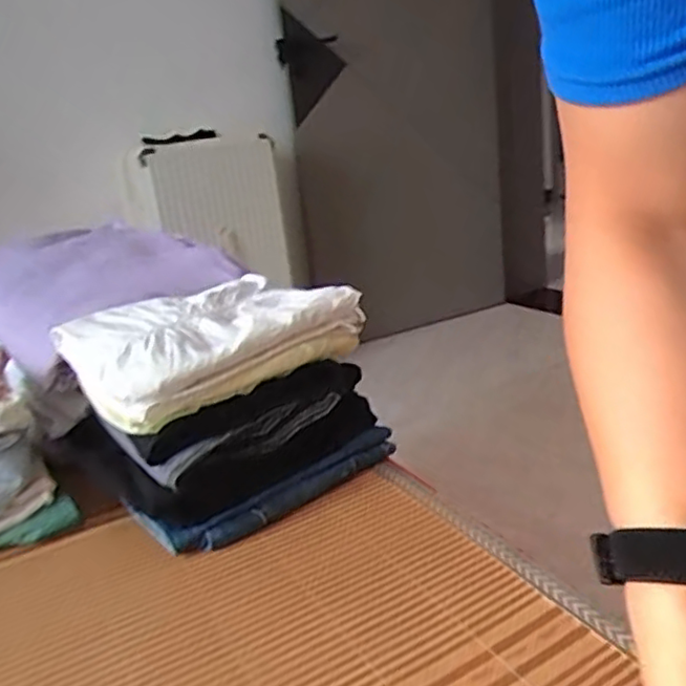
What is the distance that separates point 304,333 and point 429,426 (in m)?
1.446

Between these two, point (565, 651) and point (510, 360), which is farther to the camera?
point (510, 360)

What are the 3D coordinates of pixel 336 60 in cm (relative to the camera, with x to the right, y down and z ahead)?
(-2.2, -91.4, 221.2)

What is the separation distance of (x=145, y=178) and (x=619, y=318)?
1.610m

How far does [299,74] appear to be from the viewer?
213.3cm

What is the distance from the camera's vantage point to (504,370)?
2299mm

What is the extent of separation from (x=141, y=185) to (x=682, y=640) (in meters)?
1.655

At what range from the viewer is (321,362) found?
0.749 meters

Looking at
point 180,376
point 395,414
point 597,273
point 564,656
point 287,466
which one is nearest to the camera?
point 597,273

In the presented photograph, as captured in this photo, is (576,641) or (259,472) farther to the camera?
(259,472)

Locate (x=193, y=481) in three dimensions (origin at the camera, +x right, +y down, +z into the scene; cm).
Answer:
(-14.7, 13.7, 67.2)

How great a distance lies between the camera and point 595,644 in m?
0.503

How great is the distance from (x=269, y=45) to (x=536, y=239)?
118.4 cm

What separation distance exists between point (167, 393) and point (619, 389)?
46.1 centimetres

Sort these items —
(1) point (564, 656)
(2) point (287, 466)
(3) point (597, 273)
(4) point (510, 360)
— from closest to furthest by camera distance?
1. (3) point (597, 273)
2. (1) point (564, 656)
3. (2) point (287, 466)
4. (4) point (510, 360)

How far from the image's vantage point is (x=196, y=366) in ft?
2.187

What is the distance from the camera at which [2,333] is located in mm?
843

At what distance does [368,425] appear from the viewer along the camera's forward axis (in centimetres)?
80.4

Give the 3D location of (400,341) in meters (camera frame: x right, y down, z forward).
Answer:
(0.197, -0.005, 2.354)

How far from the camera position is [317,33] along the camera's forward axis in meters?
2.162

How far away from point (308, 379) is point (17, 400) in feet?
1.009

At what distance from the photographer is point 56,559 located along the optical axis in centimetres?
71.2

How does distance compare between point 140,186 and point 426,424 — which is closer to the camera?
point 140,186
